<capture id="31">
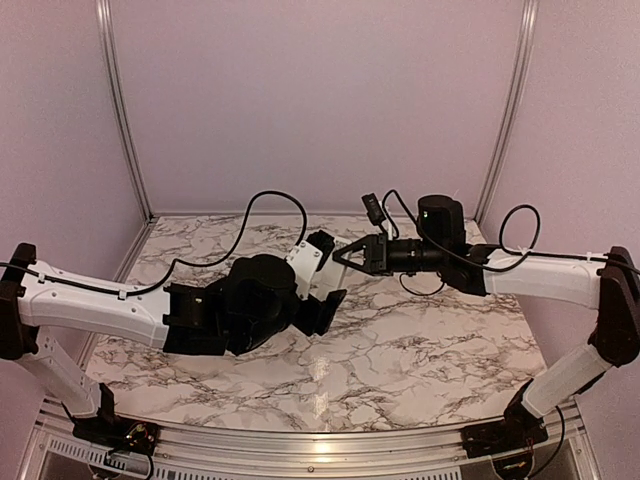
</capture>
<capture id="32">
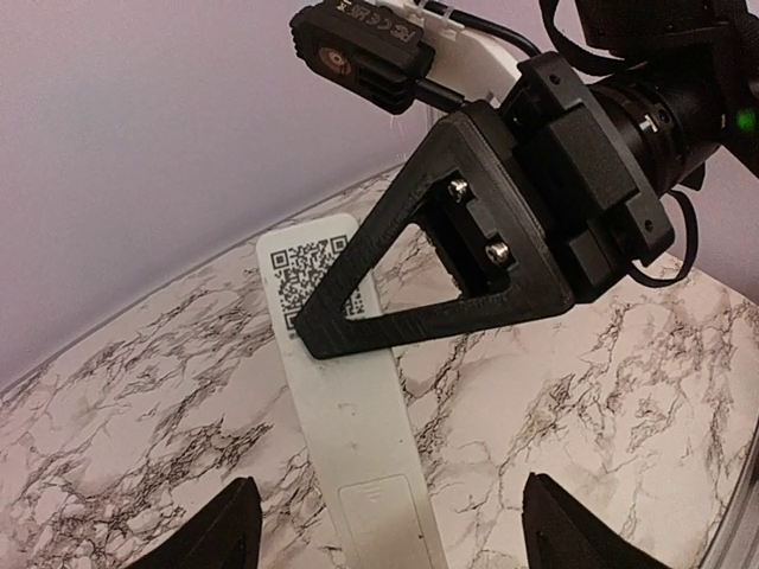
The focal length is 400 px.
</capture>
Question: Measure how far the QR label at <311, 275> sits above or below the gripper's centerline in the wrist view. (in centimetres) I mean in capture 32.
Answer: The gripper's vertical error to the QR label at <311, 275>, expressed in its own frame, is 4.1 centimetres up.

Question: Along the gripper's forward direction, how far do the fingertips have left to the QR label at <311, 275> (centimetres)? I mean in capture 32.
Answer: Moving straight along its axis, the tool tip reaches the level of the QR label at <311, 275> after 5.1 centimetres.

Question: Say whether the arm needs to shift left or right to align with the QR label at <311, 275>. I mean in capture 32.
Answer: For alignment with the QR label at <311, 275>, the direction of travel is left.

